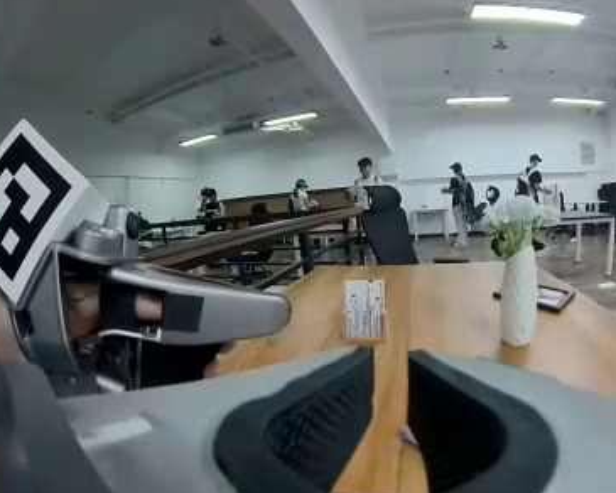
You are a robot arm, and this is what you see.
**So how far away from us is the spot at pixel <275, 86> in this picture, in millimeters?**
4452 millimeters.

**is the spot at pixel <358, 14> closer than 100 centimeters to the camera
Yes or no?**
No.

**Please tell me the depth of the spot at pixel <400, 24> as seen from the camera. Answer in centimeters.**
252.8 centimeters.

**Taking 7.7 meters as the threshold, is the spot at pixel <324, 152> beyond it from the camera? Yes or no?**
No.

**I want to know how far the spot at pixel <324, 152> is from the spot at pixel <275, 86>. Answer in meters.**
1.773 meters.

